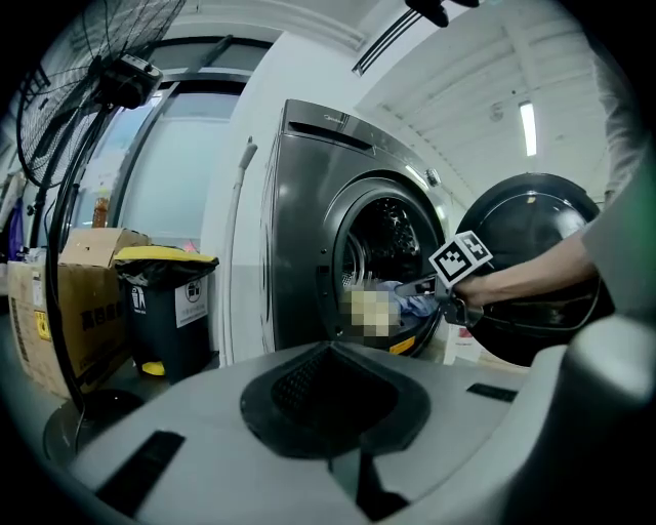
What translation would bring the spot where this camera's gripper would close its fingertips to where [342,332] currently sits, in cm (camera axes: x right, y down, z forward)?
(2.2, 7.1, 15.5)

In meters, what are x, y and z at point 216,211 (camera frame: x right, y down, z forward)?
(-0.642, -0.309, 0.772)

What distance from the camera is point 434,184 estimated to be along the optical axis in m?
0.425

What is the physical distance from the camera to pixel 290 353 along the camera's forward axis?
9.2 centimetres

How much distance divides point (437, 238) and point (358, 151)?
36.4cm

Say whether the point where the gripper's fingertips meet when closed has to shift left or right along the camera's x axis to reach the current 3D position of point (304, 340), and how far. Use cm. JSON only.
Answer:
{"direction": "left", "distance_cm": 4.1}

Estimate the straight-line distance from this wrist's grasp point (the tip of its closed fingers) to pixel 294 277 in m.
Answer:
0.131

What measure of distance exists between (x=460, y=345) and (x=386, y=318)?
719 millimetres

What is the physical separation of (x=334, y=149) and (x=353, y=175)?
0.211 ft

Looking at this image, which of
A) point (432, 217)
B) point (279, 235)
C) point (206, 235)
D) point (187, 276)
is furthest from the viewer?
point (206, 235)

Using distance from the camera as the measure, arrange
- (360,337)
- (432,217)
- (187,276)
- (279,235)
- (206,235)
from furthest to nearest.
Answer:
(206,235), (187,276), (432,217), (360,337), (279,235)

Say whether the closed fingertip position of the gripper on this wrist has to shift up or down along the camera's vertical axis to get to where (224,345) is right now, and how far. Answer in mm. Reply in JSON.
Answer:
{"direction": "down", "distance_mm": 179}

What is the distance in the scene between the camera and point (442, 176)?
2.441 meters

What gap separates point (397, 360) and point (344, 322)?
201mm

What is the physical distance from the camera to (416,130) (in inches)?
70.99

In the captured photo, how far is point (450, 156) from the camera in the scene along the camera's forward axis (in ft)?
7.024

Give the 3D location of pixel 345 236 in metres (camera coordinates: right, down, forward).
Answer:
(0.035, -0.050, 0.272)

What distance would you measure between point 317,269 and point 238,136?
1243 millimetres

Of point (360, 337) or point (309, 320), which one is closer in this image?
point (309, 320)

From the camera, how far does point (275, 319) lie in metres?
0.210

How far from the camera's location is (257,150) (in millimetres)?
891

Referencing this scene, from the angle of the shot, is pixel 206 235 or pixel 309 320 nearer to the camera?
pixel 309 320

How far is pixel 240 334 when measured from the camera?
0.669m

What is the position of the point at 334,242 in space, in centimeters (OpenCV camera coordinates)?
(1.4, -3.7, 26.1)

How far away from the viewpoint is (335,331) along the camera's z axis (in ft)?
0.845

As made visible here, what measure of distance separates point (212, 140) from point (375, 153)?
1.662 meters

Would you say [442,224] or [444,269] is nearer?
[444,269]
